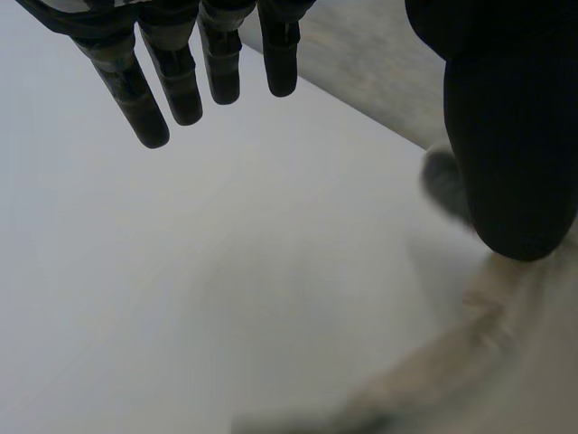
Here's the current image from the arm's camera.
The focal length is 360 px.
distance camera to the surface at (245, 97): 56 cm
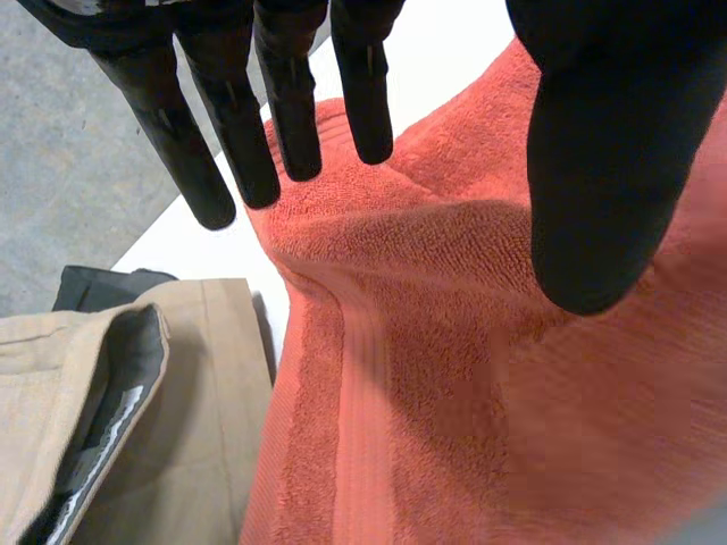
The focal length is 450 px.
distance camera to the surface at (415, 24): 48 cm
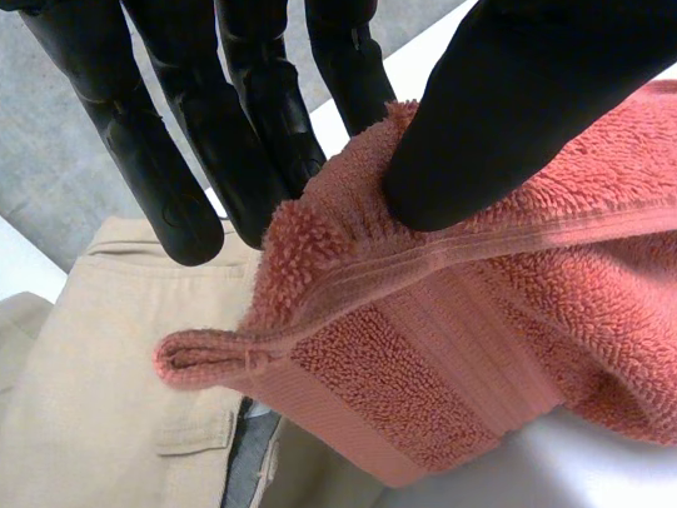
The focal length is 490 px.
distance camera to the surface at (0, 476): 24 cm
